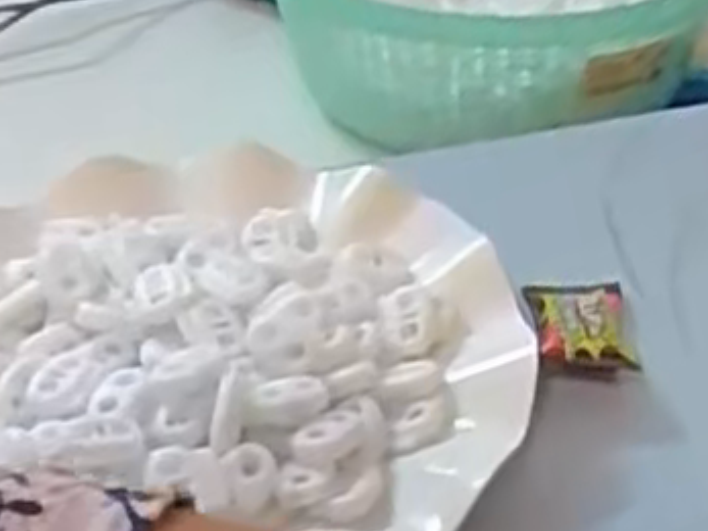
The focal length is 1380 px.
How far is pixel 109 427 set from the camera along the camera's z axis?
0.371m

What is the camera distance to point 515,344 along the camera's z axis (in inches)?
15.89

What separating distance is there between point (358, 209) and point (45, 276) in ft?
0.335

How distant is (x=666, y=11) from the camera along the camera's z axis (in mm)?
582

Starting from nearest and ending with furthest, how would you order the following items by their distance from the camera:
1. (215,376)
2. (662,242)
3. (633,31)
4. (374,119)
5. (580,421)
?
1. (215,376)
2. (580,421)
3. (662,242)
4. (633,31)
5. (374,119)

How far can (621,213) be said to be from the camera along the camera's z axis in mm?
497

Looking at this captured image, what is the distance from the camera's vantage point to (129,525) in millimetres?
265

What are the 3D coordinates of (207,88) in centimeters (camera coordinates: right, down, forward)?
(-8.3, -10.0, 78.1)

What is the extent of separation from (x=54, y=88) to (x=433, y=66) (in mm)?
260

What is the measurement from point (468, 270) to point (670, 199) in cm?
9.9

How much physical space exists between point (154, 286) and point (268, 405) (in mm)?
61

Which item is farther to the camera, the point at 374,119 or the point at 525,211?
the point at 374,119

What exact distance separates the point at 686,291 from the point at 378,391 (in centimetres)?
12.5

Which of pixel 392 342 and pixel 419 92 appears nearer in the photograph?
pixel 392 342

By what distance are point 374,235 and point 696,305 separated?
4.31 inches

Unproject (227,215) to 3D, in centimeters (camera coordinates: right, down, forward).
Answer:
(-4.0, -1.6, 44.2)

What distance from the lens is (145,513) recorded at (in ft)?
0.891

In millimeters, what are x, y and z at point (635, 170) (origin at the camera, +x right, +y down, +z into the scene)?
(103, -35, 500)

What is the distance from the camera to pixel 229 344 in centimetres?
39.1

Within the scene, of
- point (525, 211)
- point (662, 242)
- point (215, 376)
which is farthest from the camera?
point (525, 211)

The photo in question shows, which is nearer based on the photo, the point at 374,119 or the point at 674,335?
the point at 674,335

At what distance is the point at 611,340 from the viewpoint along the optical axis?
16.25 inches

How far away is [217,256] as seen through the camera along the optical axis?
0.426 meters
